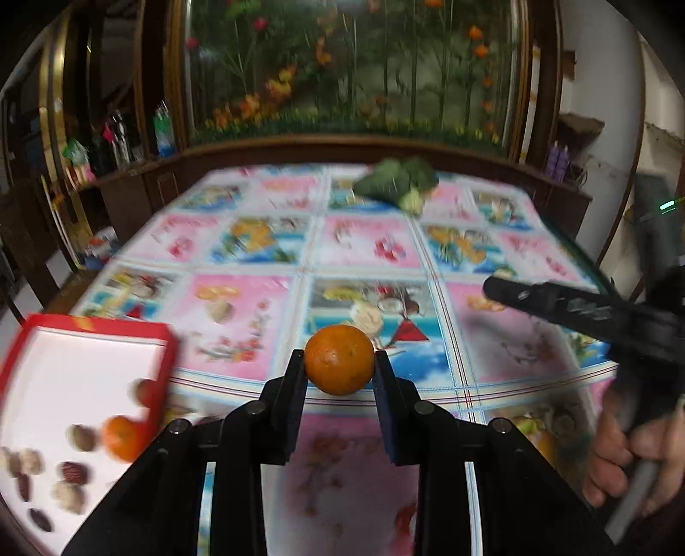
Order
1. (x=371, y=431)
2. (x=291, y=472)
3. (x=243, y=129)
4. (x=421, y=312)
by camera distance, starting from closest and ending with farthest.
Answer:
(x=291, y=472), (x=371, y=431), (x=421, y=312), (x=243, y=129)

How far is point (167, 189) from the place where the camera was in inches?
44.16

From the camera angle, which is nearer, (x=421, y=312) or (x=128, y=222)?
(x=421, y=312)

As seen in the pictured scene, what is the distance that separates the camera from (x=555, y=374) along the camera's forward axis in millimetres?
182

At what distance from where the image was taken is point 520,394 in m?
0.172

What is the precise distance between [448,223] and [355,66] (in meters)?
1.059

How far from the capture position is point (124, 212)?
1100 mm

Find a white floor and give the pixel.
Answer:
(52, 377)

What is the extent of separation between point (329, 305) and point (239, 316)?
0.087 m

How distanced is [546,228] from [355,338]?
55.4 centimetres

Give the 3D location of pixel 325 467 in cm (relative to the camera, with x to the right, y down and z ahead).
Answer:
(-0.9, 11.2, 14.0)

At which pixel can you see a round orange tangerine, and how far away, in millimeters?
[339,365], 106 millimeters

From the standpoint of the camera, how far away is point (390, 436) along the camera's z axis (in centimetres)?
7.4

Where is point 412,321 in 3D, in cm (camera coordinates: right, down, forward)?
(6.6, 2.9, 23.5)

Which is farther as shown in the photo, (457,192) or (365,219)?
(457,192)

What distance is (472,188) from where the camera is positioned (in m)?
0.482

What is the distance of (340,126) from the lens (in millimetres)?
1099

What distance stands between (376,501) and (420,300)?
7.40 inches

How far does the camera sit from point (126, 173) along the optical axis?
0.947 m
